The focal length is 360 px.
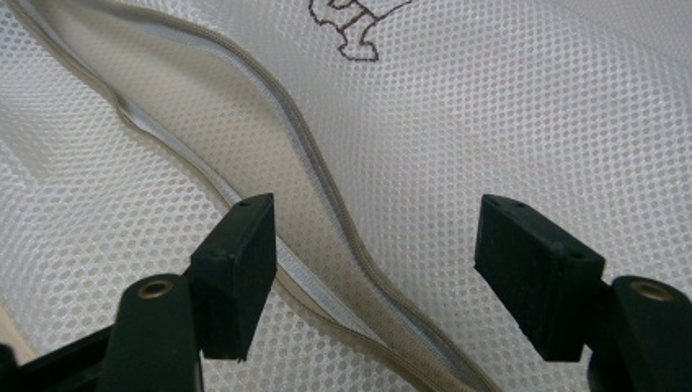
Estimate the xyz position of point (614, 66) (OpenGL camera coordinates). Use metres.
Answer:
(0.136, 0.065, -0.178)

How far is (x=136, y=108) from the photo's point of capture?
6.61 inches

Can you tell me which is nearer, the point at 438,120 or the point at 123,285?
the point at 123,285

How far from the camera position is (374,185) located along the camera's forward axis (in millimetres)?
155

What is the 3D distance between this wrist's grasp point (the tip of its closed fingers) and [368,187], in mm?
43

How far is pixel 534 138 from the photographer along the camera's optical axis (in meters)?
0.168

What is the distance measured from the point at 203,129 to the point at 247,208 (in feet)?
0.314

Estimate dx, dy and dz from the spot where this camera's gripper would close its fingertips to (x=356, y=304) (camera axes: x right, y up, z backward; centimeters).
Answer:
(-0.5, -3.4, -1.9)

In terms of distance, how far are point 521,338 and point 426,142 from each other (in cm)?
8.9

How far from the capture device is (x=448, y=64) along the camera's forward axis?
0.597 feet

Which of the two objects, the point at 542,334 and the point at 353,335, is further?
the point at 353,335

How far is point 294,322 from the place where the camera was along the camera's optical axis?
127 mm

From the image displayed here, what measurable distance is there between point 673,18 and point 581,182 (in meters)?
0.142

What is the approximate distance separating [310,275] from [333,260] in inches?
0.43

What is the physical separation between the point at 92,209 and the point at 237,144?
0.063 m

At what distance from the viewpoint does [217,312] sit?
69 millimetres

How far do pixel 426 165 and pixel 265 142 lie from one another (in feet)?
0.245

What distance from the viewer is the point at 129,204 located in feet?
0.464

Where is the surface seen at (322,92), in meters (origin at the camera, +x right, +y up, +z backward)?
(-0.011, 0.050, -0.171)

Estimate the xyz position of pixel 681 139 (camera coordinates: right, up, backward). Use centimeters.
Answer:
(15.6, 2.6, -16.4)

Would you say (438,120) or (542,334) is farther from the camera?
(438,120)

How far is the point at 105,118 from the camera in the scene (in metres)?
0.161

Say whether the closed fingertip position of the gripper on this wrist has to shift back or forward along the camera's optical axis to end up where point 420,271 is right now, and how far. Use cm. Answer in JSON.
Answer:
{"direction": "forward", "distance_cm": 2.7}

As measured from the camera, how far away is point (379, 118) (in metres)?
0.170

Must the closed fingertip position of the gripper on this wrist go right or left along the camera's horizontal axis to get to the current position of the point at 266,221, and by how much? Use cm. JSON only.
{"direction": "left", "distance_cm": 2.8}

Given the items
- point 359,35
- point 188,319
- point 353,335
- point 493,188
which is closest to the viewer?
point 188,319

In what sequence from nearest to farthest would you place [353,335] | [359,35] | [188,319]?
[188,319] < [353,335] < [359,35]
